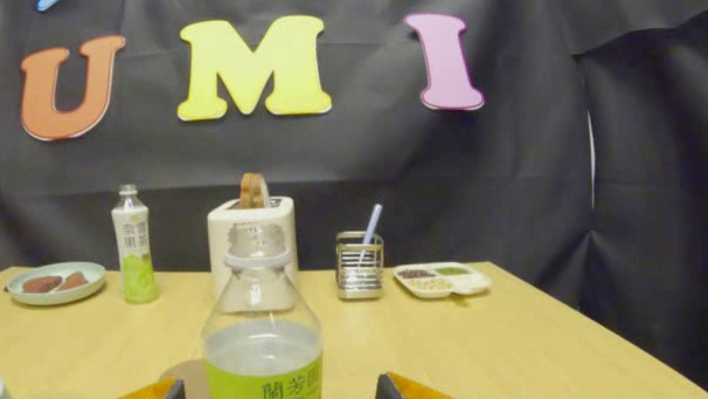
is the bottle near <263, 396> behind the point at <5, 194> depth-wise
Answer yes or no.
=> no
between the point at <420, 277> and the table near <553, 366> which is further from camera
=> It's the point at <420, 277>.
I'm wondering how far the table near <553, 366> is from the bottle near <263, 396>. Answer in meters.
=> Just about 0.359 m.
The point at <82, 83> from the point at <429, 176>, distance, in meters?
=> Looks like 0.877 m.
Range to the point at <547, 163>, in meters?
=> It's about 0.867 m away.
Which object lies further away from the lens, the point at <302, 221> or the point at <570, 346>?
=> That's the point at <302, 221>.
